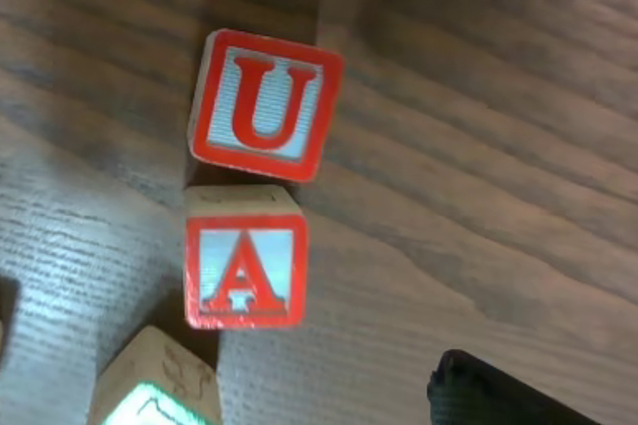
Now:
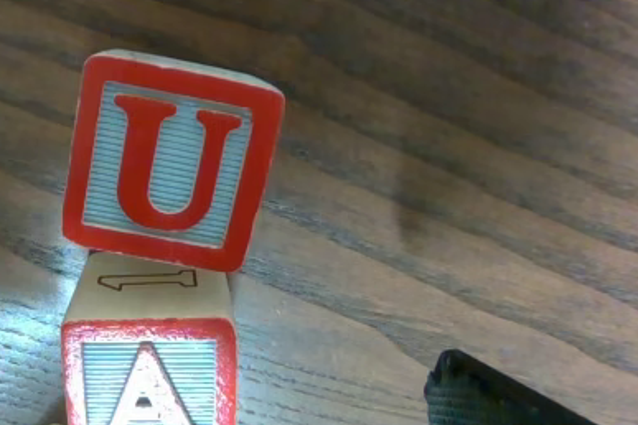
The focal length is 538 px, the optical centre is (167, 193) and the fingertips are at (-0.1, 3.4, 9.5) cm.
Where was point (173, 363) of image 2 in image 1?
[262, 248]
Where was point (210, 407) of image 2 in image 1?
[286, 282]
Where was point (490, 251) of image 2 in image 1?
[484, 188]
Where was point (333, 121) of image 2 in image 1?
[368, 87]
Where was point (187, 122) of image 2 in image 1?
[280, 76]
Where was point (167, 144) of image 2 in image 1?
[266, 90]
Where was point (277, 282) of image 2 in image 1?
[325, 211]
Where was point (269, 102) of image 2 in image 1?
[334, 62]
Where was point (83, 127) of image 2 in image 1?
[211, 77]
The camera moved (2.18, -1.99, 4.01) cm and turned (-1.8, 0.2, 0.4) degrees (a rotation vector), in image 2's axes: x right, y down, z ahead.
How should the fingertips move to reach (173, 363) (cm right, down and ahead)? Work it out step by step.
Match in image 1: (262, 248)
Lens distortion: small
Corrected for the turn = (262, 248) rotated by (1.8, -0.2, -0.4) degrees = (260, 230)
Parallax in y = 230 - 363 = -133 px
Pixels from centre = 230 - 193 = 37 px
Depth = (focal length · move down - pixels from centre · move ahead) / parallax = (538 · (-1.99) - 37 · 4.01) / (-133) = (-1070.62 - 148.37) / (-133) = -1218.99 / (-133) = 9.2 cm
Right of the camera = (x - centre x) · depth / focal length = (173 - 167) · 9.2 / 538 = 0.1 cm
Down from the camera = (y - centre y) · depth / focal length = (363 - 193) · 9.2 / 538 = 2.9 cm
From the fingertips = (right, down, depth) - fingertips = (0.1, 2.9, 9.2) - (-0.1, 3.4, 9.5) = (0.2, -0.5, -0.3) cm
Would the fingertips close on that exact spot? yes
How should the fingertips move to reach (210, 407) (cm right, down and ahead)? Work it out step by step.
Match in image 1: (286, 282)
Lens distortion: small
Corrected for the turn = (286, 282) rotated by (1.8, -0.2, -0.4) degrees = (284, 264)
Parallax in y = 264 - 407 = -143 px
Pixels from centre = 264 - 193 = 71 px
Depth = (focal length · move down - pixels from centre · move ahead) / parallax = (538 · (-1.99) - 71 · 4.01) / (-143) = (-1070.62 - 284.71) / (-143) = -1355.33 / (-143) = 9.5 cm
Right of the camera = (x - centre x) · depth / focal length = (210 - 167) · 9.5 / 538 = 0.8 cm
Down from the camera = (y - centre y) · depth / focal length = (407 - 193) · 9.5 / 538 = 3.8 cm
From the fingertips = (right, down, depth) - fingertips = (0.8, 3.8, 9.5) - (-0.1, 3.4, 9.5) = (0.9, 0.4, 0.0) cm
Would the fingertips close on that exact spot? yes
